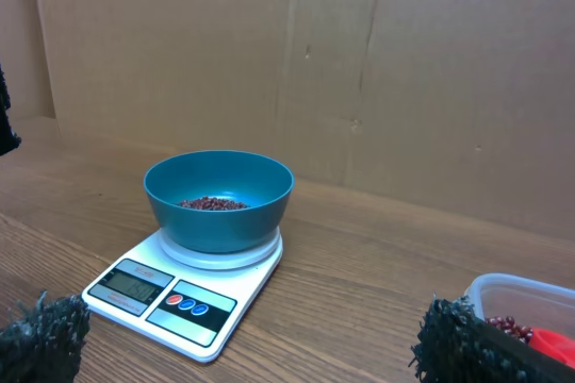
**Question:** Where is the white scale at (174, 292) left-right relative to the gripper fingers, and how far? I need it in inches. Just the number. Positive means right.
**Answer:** -3.3

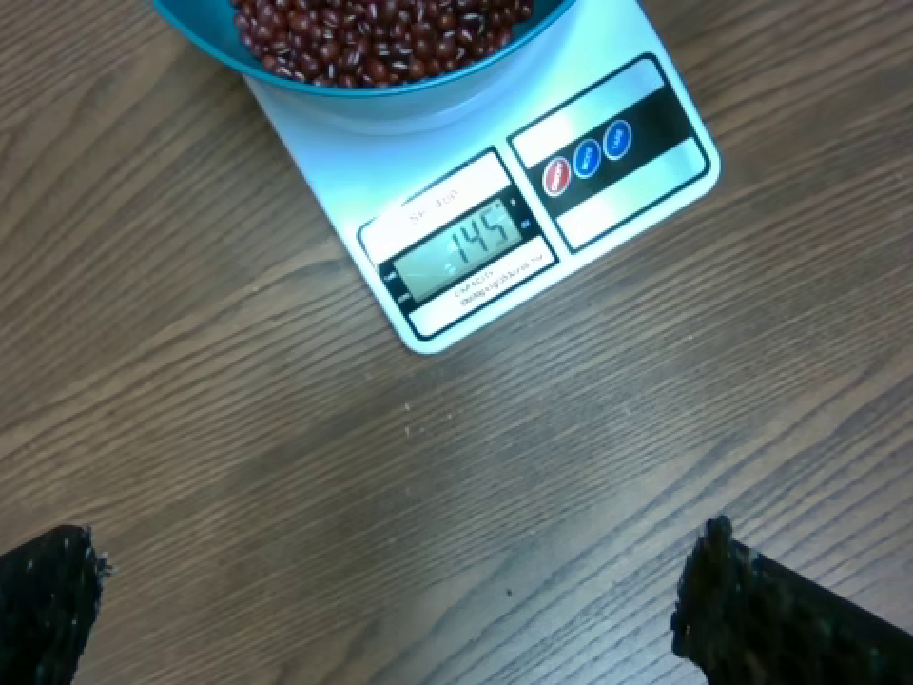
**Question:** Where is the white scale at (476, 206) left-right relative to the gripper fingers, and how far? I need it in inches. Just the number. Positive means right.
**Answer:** 1.3

